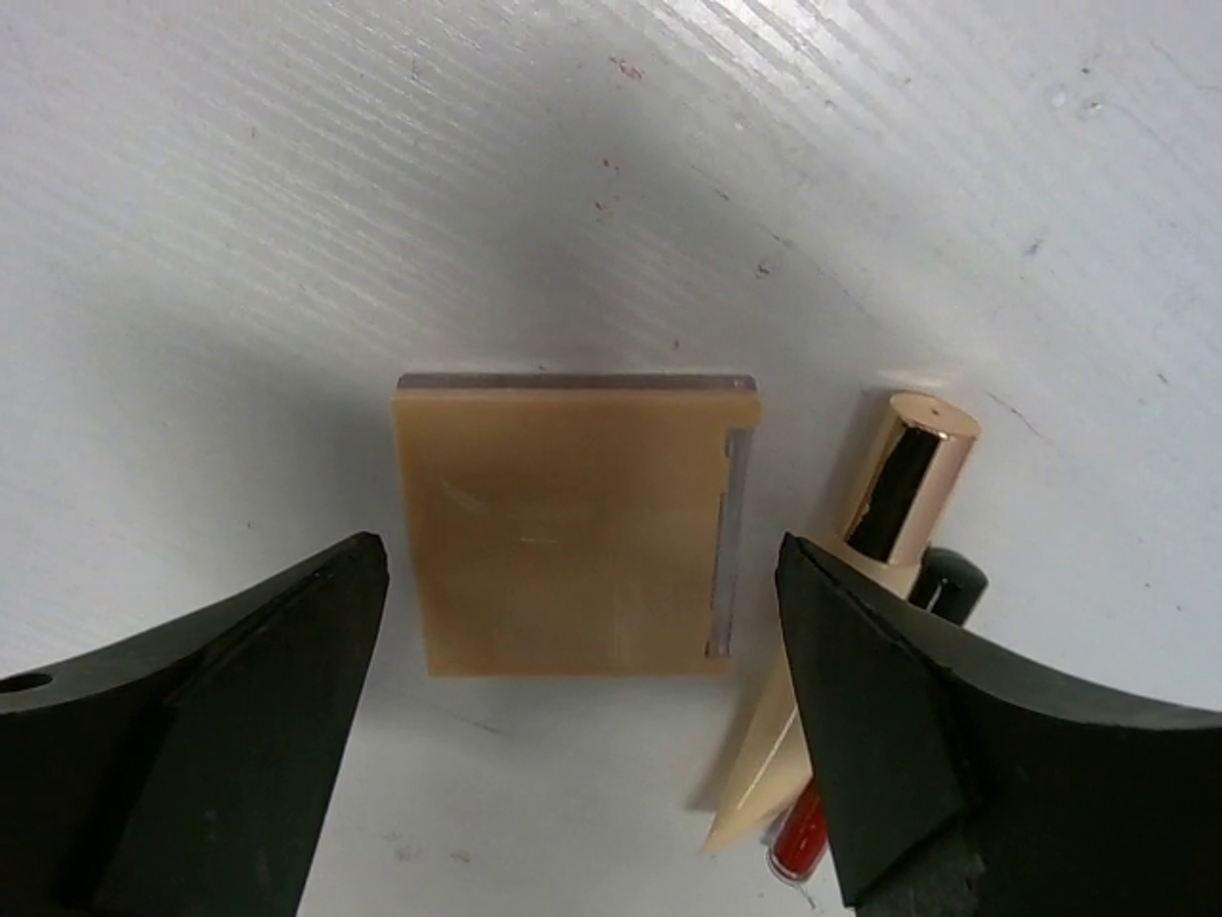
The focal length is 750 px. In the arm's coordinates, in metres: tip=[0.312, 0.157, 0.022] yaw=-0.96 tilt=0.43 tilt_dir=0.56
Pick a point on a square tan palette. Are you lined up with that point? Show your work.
Square tan palette: at (564, 520)
Going straight down, the gripper lands at: (580, 544)
Gap right in the image ~ -0.003 m
Gap up in the image ~ 0.006 m
Image right, in the arm's axes = (cos(yaw), sin(yaw)) = (cos(-0.96), sin(-0.96)) = (0.574, -0.819)
Image up, in the arm's axes = (-sin(yaw), cos(yaw)) = (0.819, 0.574)
Move = gap right * image right + gap up * image up = -0.003 * (0.574, -0.819) + 0.006 * (0.819, 0.574) = (0.003, 0.006) m
New position = tip + move = (0.312, 0.157) + (0.003, 0.006) = (0.315, 0.163) m
Distance to move = sqrt(0.003**2 + 0.006**2) = 0.007 m
Lined up (within 0.02 m)? 0.007 < 0.02, so yes
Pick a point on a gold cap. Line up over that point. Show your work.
Gold cap: at (871, 549)
Going straight down, the gripper lands at: (580, 544)
Gap right in the image ~ 0.056 m
Gap up in the image ~ 0.002 m
Image right, in the arm's axes = (cos(yaw), sin(yaw)) = (cos(-0.96), sin(-0.96)) = (0.574, -0.819)
Image up, in the arm's axes = (-sin(yaw), cos(yaw)) = (0.819, 0.574)
Move = gap right * image right + gap up * image up = 0.056 * (0.574, -0.819) + 0.002 * (0.819, 0.574) = (0.034, -0.045) m
New position = tip + move = (0.312, 0.157) + (0.034, -0.045) = (0.346, 0.112) m
Distance to move = sqrt(0.034**2 + (-0.045)**2) = 0.056 m
Lined up before moving (within 0.02 m)? 0.056 >= 0.02, so no
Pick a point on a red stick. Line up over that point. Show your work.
Red stick: at (802, 828)
Going straight down, the gripper lands at: (580, 544)
Gap right in the image ~ 0.057 m
Gap up in the image ~ -0.088 m
Image right, in the arm's axes = (cos(yaw), sin(yaw)) = (cos(-0.96), sin(-0.96)) = (0.574, -0.819)
Image up, in the arm's axes = (-sin(yaw), cos(yaw)) = (0.819, 0.574)
Move = gap right * image right + gap up * image up = 0.057 * (0.574, -0.819) + (-0.088) * (0.819, 0.574) = (-0.039, -0.097) m
New position = tip + move = (0.312, 0.157) + (-0.039, -0.097) = (0.273, 0.060) m
Distance to move = sqrt((-0.039)**2 + (-0.097)**2) = 0.105 m
Lined up before moving (within 0.02 m)? 0.105 >= 0.02, so no
